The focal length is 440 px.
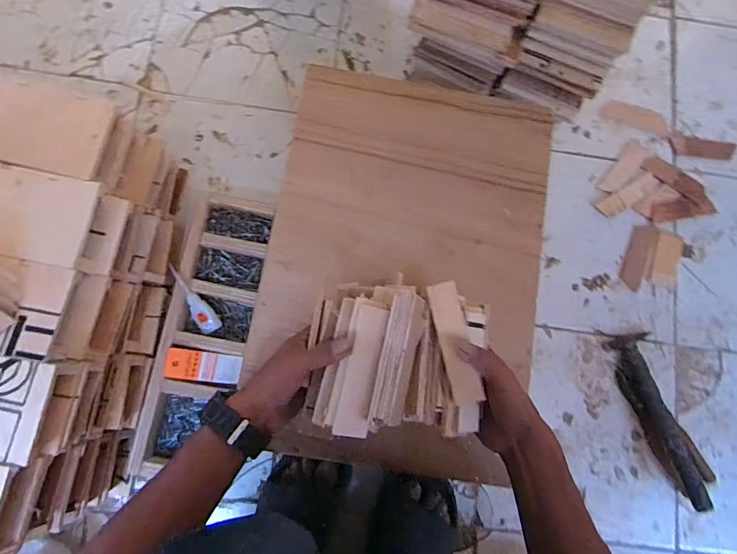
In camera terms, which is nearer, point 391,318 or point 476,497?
point 391,318

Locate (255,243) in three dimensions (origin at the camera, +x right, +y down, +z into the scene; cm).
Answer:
(-17.2, -5.0, 66.8)

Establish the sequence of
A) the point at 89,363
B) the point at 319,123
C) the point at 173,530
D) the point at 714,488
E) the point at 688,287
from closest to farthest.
the point at 173,530 < the point at 89,363 < the point at 319,123 < the point at 714,488 < the point at 688,287

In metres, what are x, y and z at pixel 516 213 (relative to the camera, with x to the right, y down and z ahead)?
(0.196, -0.084, 0.583)

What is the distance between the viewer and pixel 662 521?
64.1cm

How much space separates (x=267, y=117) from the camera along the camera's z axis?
72.7 cm

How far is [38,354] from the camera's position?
0.417 meters

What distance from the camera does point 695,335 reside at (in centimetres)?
70.2

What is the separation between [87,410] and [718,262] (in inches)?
37.05

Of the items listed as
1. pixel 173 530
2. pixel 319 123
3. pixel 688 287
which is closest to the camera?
pixel 173 530

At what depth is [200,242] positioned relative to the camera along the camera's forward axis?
0.643 m

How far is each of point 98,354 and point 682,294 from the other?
84.3 centimetres

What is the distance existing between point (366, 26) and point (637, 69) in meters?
0.480

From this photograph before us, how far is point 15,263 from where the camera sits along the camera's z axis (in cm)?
43.2

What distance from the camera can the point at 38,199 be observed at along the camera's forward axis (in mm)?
452

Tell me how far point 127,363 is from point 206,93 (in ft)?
1.481

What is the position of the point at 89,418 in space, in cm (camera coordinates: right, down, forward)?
(-31.9, 16.2, 50.3)

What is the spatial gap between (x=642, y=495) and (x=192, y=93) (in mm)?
938

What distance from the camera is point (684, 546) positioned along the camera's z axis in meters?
0.634

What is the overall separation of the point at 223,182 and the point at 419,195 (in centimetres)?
31.9

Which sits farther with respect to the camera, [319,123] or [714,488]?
[714,488]

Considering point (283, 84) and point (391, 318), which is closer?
point (391, 318)

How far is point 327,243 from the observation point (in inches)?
21.83
